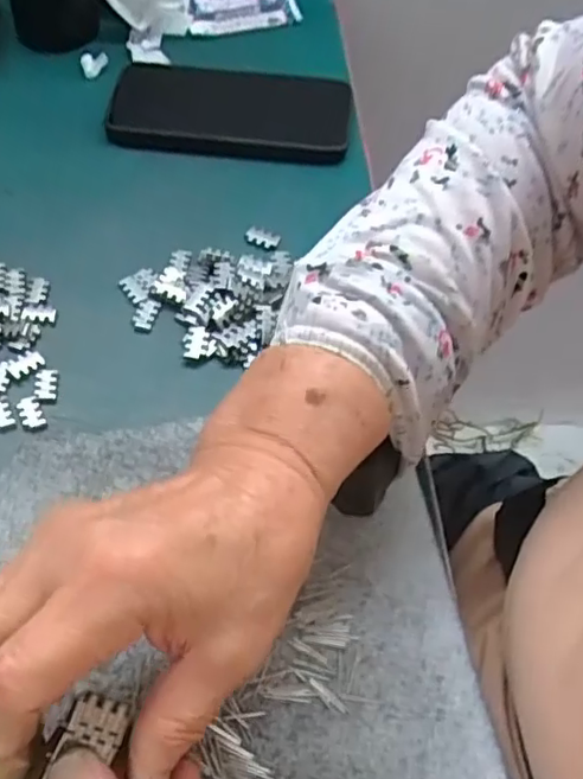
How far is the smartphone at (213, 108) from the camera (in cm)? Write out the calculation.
Edges: (109, 103), (349, 123)
True size across the view ~ 16.5 cm
Size in pixels = sqrt((349 - 109)**2 + (123 - 103)**2) = 241 px
Focal length ~ 710 px
Depth = focal length * true size / size in pixels = 710 * 16.5 / 241 = 48.6 cm
